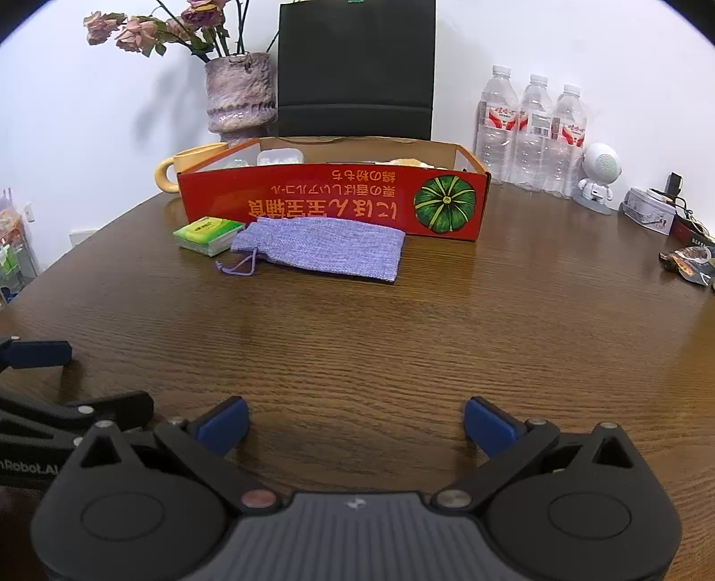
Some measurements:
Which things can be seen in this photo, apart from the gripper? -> There is a red box, a purple drawstring pouch, a green pack, a yellow mug, a vase of flowers, three plastic bottles, a small white camera-like device and a black upright panel.
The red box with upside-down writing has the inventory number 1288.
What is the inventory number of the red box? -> The red box's inventory number is 1288.
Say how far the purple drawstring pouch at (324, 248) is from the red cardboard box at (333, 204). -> about 2.5 inches
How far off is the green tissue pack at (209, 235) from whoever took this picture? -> about 11.0 inches
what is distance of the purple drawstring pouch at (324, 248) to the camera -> about 10.6 inches
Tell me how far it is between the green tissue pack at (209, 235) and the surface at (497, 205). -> about 14.6 inches
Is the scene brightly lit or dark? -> Bright
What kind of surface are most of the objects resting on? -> A brown wooden table
